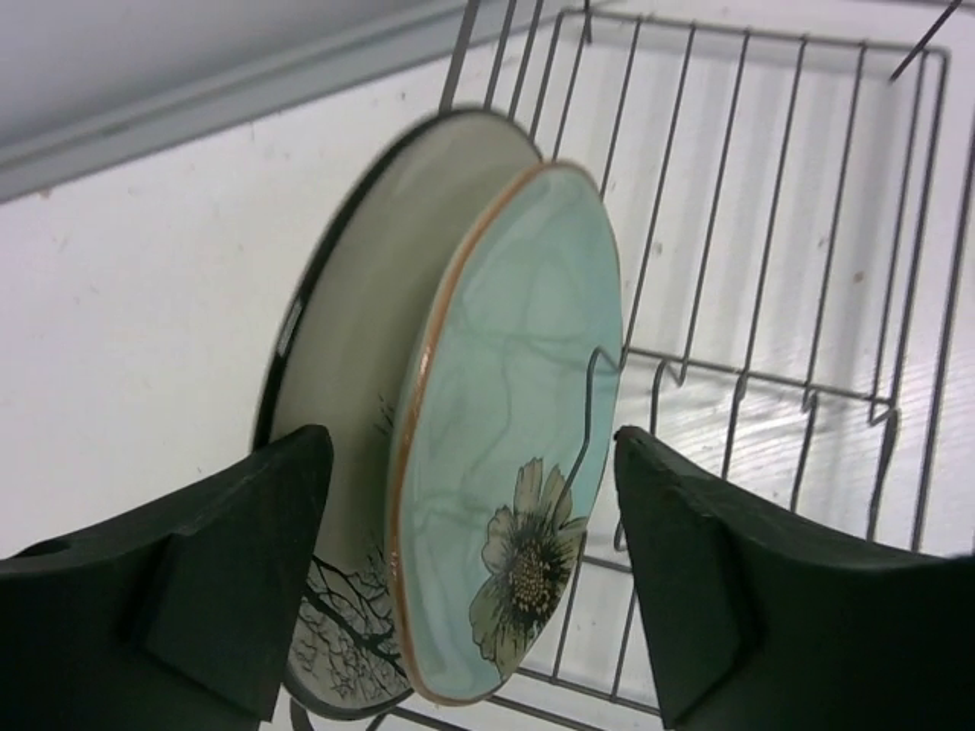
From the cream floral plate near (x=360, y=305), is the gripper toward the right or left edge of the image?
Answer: Right.
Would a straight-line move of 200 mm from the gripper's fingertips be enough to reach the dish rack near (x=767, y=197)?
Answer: No.
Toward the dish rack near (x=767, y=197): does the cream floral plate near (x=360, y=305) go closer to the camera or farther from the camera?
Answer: Farther.
